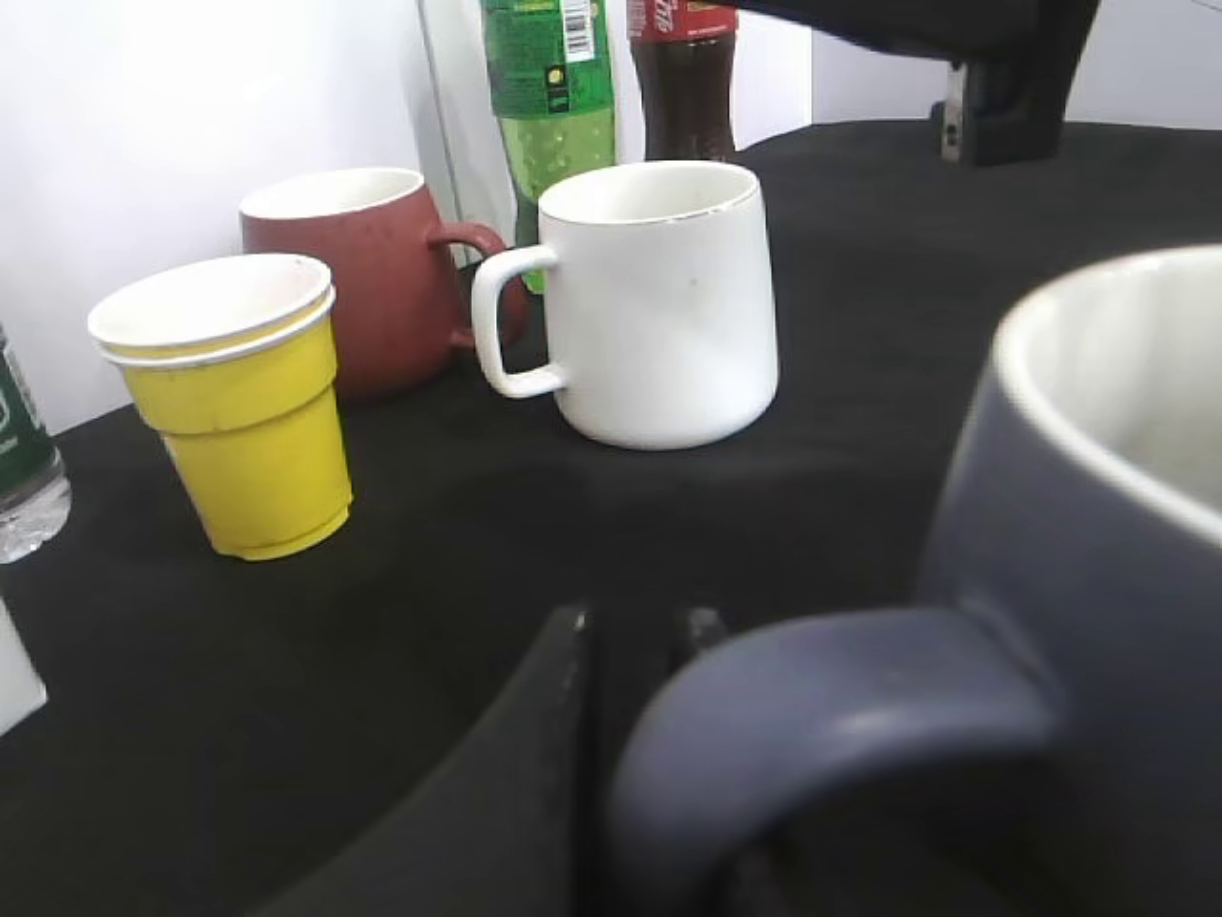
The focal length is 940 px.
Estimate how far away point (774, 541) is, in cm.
28.3
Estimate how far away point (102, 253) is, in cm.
41.9
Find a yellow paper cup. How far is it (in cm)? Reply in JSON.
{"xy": [231, 402], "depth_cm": 27.6}
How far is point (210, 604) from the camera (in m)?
0.286
